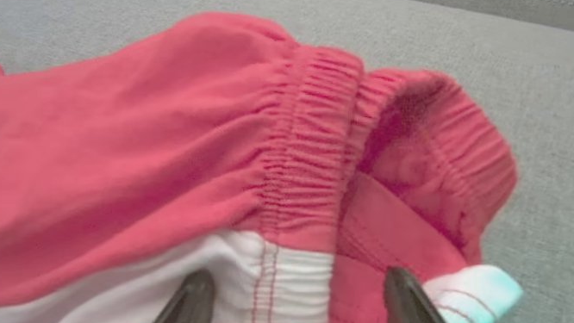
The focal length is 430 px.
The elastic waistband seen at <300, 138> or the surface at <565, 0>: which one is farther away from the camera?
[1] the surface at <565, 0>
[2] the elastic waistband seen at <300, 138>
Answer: 1
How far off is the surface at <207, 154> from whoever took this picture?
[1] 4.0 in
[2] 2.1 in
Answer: 1
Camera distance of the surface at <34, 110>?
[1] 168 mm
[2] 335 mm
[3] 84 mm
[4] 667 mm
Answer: 1
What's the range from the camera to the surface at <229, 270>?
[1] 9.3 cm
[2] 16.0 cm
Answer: 1
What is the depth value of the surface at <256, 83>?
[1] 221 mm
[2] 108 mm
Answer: 2
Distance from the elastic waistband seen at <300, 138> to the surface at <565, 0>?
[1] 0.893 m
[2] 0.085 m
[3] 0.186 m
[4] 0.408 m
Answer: 4
